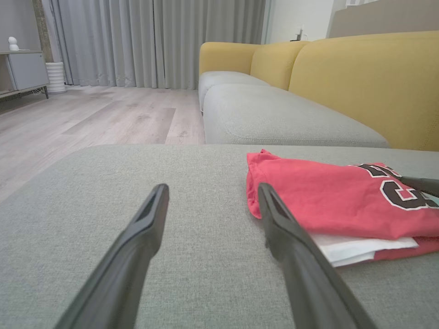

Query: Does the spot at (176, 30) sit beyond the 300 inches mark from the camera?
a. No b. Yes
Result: a. No
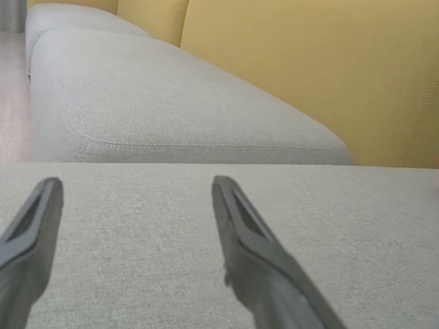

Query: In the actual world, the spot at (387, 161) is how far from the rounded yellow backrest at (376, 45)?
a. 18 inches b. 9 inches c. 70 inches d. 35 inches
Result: b. 9 inches
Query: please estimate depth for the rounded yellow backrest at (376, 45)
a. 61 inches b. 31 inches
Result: b. 31 inches
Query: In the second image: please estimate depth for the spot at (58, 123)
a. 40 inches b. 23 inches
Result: b. 23 inches
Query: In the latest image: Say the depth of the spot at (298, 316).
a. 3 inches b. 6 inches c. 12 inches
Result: a. 3 inches
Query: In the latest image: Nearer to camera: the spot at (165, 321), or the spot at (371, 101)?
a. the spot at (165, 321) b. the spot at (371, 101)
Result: a. the spot at (165, 321)
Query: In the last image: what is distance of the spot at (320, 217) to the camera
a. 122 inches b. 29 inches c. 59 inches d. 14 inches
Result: d. 14 inches
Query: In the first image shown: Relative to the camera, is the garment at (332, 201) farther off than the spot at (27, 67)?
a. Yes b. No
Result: b. No
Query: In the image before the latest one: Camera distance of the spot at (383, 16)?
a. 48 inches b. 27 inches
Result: a. 48 inches
